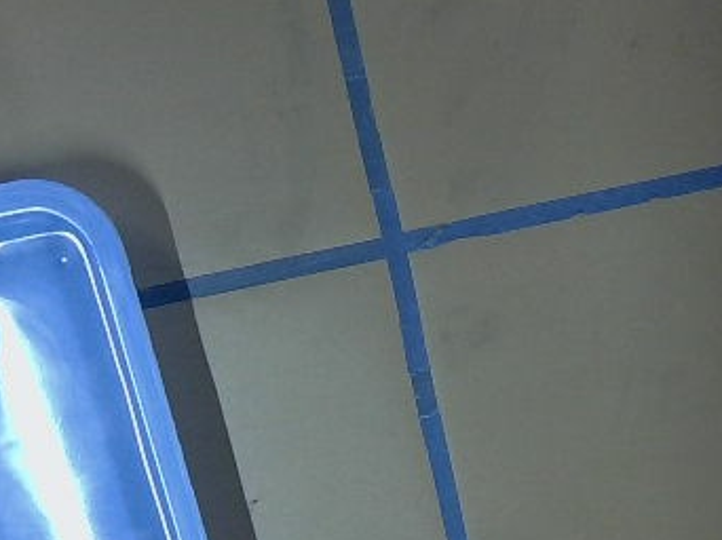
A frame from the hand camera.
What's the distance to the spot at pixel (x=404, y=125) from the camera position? Somewhere near 45 centimetres.
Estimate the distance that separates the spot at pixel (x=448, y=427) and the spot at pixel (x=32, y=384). They're about 20 centimetres apart.
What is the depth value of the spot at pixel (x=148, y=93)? The spot at pixel (x=148, y=93) sits about 45 centimetres away.
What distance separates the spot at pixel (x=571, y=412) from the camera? Roughly 47 centimetres.
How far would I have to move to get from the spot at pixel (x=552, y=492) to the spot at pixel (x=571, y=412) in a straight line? About 4 centimetres, straight-line.
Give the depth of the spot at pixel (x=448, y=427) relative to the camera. Estimated at 47 centimetres.
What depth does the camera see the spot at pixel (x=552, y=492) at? Estimated at 48 centimetres.
